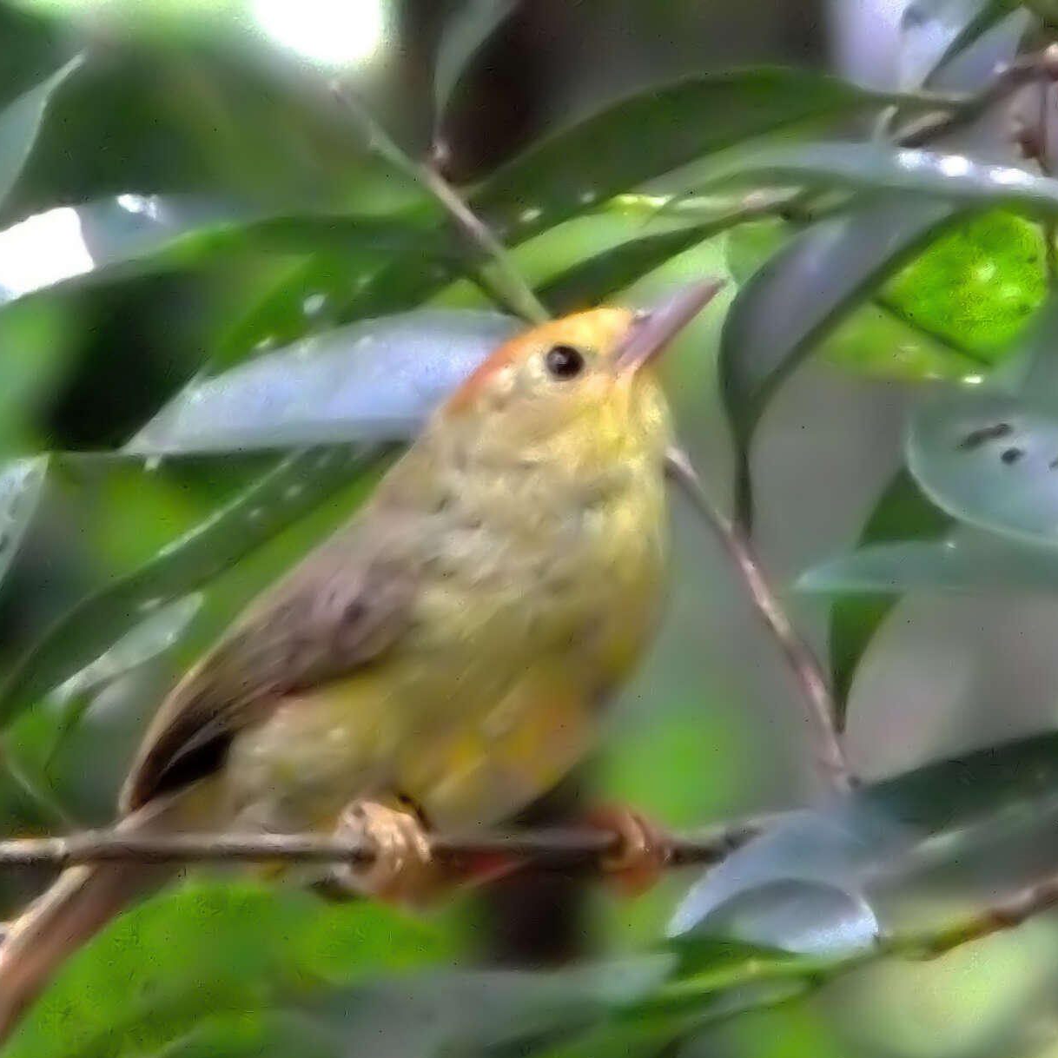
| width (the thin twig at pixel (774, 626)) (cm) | 0.2 |
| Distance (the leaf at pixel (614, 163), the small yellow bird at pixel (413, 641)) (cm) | 5.8 |
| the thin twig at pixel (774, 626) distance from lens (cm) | 29.9 |
